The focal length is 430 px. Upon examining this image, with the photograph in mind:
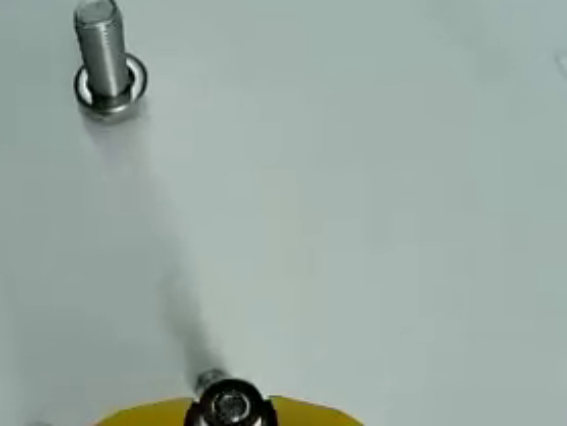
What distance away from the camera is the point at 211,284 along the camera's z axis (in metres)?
0.190

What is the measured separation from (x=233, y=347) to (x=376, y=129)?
141mm

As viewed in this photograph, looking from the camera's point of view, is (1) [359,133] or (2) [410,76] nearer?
(1) [359,133]

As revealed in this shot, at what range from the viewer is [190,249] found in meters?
0.193

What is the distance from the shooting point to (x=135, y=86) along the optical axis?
19.2cm

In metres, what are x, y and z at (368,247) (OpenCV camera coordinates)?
(0.043, 0.017, 0.215)

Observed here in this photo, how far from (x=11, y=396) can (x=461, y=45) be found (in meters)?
0.352

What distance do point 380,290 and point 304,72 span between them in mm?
127

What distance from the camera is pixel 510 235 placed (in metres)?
0.242

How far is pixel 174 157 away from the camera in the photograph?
0.204 meters

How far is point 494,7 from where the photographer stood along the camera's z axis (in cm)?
31.6

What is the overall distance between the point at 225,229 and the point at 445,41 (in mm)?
212

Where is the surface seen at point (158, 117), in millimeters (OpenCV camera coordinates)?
(-63, -49, 209)

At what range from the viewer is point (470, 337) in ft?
0.704

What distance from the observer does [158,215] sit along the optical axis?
0.194 meters

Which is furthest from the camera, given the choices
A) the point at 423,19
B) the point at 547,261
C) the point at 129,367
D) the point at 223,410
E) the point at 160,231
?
the point at 423,19

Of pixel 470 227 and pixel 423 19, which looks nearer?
pixel 470 227

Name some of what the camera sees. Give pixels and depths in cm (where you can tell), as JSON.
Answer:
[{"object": "threaded stud", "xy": [107, 56], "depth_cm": 16.1}, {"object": "desk", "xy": [449, 133], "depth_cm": 25.2}, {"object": "small silver ring-shaped washer", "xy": [229, 404]}]
